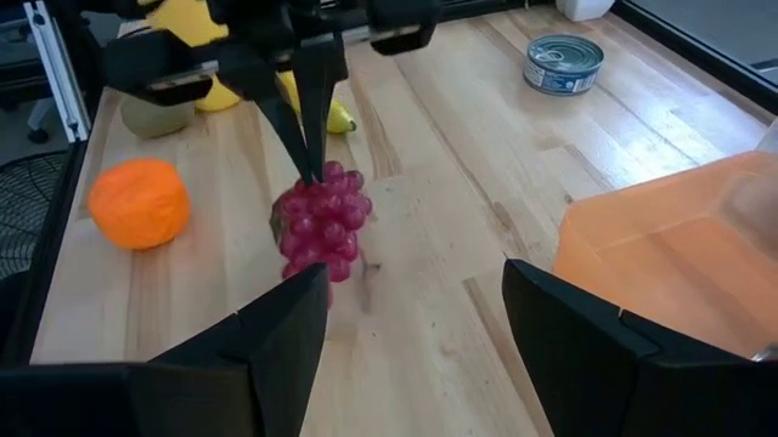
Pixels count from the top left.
Operator: How far up or down in the gripper frame must the TCP shift to be aligned with the blue-labelled metal tin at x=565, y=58? Roughly is fine.
Robot: up 0.06 m
Operator: Looking down the gripper's axis, how far ahead of the tips is the orange fruit? Roughly is fine.
Robot: 0.19 m
Operator: Work out how far left or right the blue-labelled metal tin is from the claw. Roughly is fine.
Robot: right 0.20 m
Operator: Tool tip moves 0.2 m along its heading. Still short of the banana at x=342, y=123 afterwards?
Robot: yes
Operator: Does the end effector need a leftward or rightward shift to align with the orange fruit?
Robot: left
Operator: Can you confirm the jaws are lined up with the banana at x=342, y=123 to within 0.024 m?
Robot: no
Operator: Depth reading at the blue-labelled metal tin? Roughly is fine.
Robot: 0.46 m
